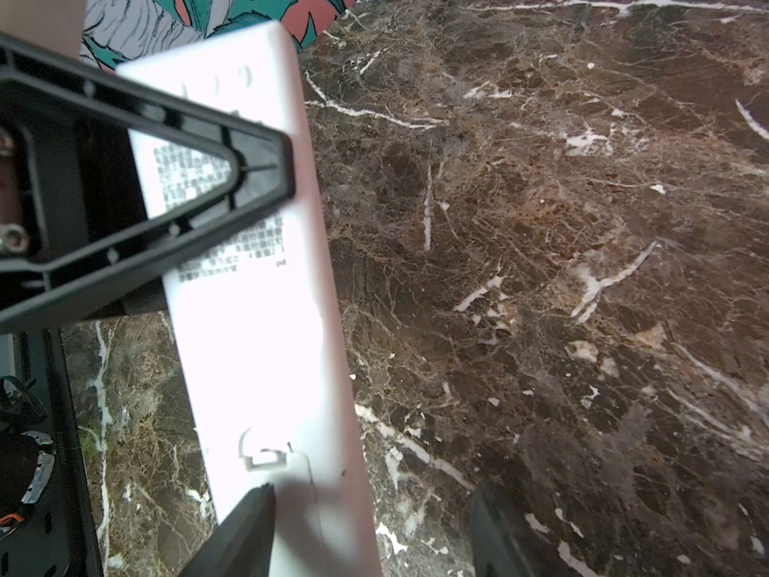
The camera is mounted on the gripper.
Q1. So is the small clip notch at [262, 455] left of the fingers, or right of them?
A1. For alignment with the small clip notch at [262, 455], the direction of travel is left.

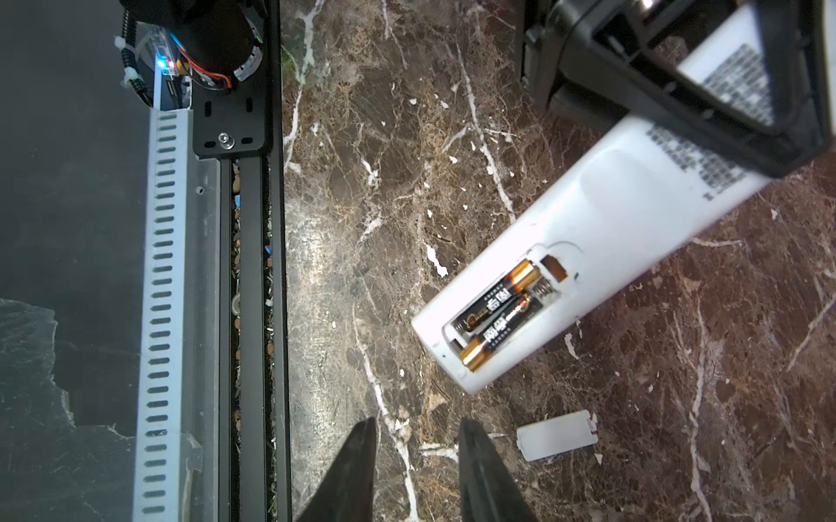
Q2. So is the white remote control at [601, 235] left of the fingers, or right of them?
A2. For alignment with the white remote control at [601, 235], the direction of travel is right.

